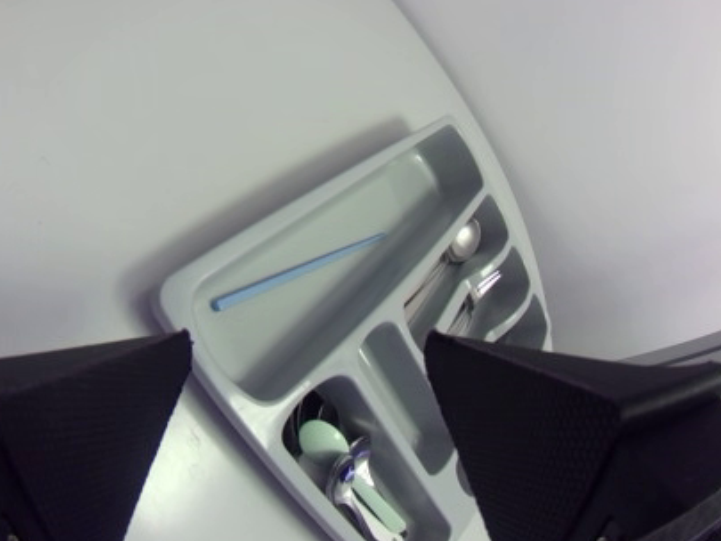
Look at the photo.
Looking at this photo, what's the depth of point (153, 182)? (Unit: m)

About 0.211 m from the camera.

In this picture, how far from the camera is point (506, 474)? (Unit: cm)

Roughly 7.1 cm from the viewpoint.

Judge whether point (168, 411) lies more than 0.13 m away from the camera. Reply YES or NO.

NO

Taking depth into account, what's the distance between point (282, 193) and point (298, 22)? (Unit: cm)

Close to 21.2 cm.

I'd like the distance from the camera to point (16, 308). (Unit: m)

Estimated at 0.139 m.

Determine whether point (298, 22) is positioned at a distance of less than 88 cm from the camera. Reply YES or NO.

YES

